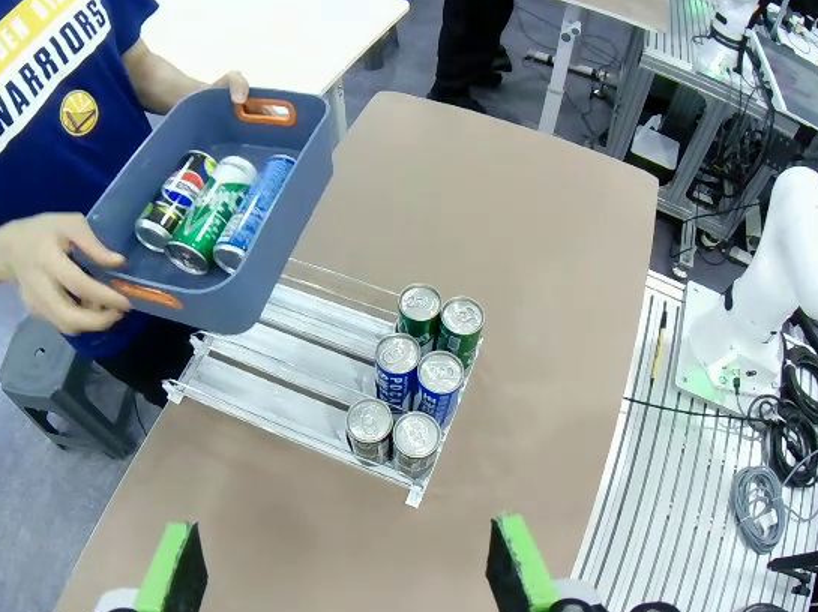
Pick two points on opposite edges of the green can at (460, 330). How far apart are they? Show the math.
Actual size ~ 4.7 cm
Endpoints: (440, 327), (480, 334)
Size in the image = sqrt((480 - 440)**2 + (334 - 327)**2) = 41 px
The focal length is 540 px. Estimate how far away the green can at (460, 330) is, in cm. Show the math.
Depth = focal length * actual size / size in the image = 540 * 4.7 / 41 = 61.9 cm
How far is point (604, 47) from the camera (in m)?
2.542
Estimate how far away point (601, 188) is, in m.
0.877
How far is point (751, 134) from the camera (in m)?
1.907
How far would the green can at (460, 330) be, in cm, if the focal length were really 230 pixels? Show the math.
Depth = focal length * actual size / size in the image = 230 * 4.7 / 41 = 26.4 cm
